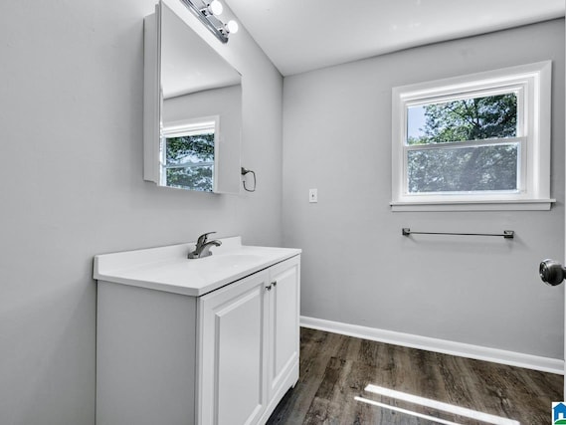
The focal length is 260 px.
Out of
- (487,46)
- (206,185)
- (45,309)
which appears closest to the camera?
(45,309)

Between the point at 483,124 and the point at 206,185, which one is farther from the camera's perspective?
the point at 483,124

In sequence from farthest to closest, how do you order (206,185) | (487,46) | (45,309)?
1. (487,46)
2. (206,185)
3. (45,309)

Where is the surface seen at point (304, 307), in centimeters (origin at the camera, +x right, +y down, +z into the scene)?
(21, 87, 239)

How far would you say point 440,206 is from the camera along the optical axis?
74.8 inches

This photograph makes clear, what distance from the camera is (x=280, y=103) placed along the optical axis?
8.05 ft

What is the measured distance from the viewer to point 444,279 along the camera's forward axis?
6.28 feet

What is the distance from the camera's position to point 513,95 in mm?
1804

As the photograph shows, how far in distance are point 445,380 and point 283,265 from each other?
1.27 m

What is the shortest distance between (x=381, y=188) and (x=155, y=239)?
1692 mm

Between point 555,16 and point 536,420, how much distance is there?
2.39 meters

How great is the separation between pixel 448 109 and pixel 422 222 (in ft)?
2.99

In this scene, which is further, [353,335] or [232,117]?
[353,335]

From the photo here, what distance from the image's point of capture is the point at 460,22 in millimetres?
1724

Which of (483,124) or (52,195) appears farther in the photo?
(483,124)

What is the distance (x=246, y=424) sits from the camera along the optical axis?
102cm

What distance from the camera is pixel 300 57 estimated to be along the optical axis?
2208 millimetres

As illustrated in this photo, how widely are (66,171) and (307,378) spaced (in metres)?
1.62

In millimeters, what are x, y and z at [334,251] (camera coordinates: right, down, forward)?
(463, 342, 2279)

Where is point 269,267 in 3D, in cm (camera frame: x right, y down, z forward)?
(-6, 25, 120)

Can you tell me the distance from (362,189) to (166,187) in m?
1.54

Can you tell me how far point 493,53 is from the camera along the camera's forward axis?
1793mm

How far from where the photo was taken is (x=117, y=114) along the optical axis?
1035 mm
